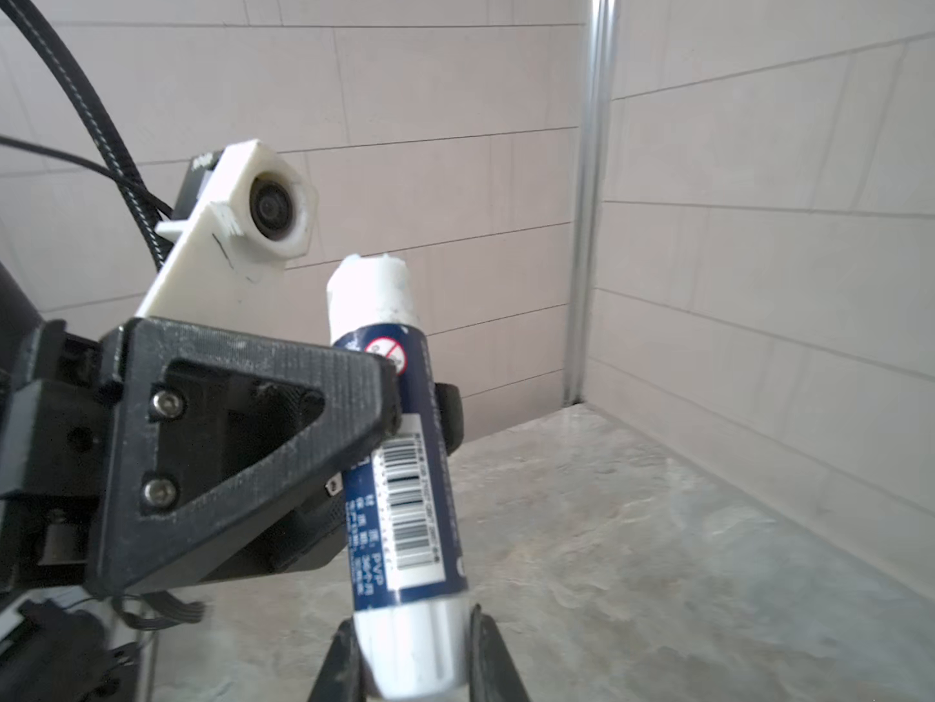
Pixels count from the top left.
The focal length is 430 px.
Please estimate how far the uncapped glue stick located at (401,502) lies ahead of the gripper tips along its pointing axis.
0.010 meters
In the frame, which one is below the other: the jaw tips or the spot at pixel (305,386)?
the jaw tips
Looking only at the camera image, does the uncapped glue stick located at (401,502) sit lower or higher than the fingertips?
higher
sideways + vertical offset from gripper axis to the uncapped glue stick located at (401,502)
left by 0.003 meters, then up by 0.029 meters
